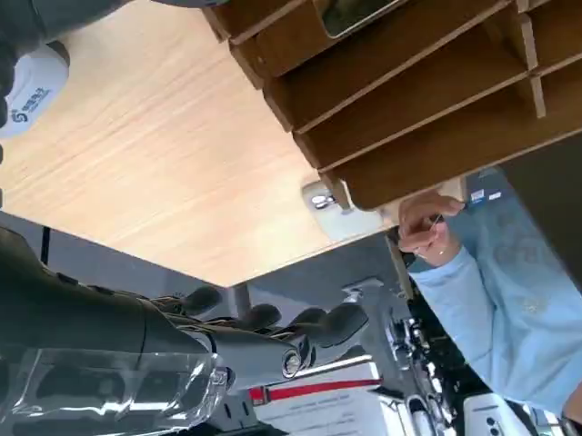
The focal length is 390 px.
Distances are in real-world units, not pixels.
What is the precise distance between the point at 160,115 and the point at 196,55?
6.6 centimetres

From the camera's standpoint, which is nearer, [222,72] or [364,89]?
[364,89]

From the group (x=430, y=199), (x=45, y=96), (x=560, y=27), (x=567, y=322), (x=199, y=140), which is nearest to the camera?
(x=560, y=27)

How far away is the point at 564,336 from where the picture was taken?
0.71 meters

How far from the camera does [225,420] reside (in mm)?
1281

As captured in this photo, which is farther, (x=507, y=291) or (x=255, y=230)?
(x=507, y=291)

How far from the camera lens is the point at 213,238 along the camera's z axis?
0.54 meters

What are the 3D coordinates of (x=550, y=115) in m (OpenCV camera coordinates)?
(0.121, -0.048, 0.190)

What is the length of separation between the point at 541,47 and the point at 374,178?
0.305 ft

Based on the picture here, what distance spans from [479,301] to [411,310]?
57.19 inches

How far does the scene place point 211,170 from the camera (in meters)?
0.40

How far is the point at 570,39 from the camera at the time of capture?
17.0 centimetres

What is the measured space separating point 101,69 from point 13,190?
0.17 m

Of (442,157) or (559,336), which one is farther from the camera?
(559,336)

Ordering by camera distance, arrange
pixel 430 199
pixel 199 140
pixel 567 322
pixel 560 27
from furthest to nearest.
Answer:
pixel 567 322
pixel 430 199
pixel 199 140
pixel 560 27

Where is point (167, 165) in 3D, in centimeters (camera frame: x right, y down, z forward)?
(-11.9, -5.0, 37.3)

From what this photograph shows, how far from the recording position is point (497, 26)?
0.18 metres

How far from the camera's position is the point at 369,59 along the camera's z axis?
0.605 ft

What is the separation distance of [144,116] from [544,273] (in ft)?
2.40

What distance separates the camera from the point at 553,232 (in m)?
0.25

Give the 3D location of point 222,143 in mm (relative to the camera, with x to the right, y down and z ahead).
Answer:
(-64, -69, 361)

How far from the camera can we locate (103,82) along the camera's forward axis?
27.1 cm

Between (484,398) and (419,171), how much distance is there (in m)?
1.93
